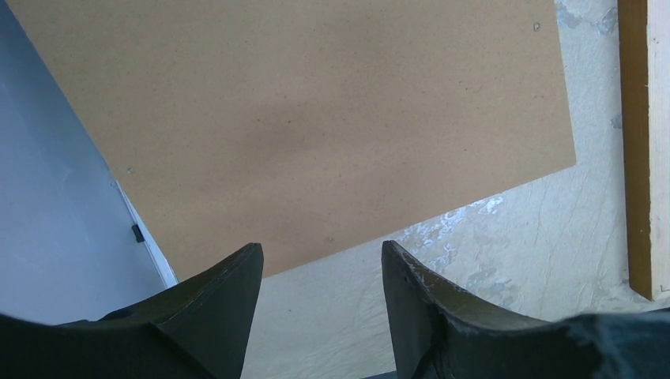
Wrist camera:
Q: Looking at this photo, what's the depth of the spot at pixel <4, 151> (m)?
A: Looks like 0.201 m.
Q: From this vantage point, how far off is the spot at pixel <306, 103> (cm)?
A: Around 21.9 cm.
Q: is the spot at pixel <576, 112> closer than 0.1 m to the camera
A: no
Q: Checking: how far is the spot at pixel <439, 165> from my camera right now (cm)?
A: It's roughly 23.7 cm from the lens.
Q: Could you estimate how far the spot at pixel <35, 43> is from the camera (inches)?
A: It's roughly 7.8 in from the lens.
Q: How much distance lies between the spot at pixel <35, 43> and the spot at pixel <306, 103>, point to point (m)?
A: ~0.161 m
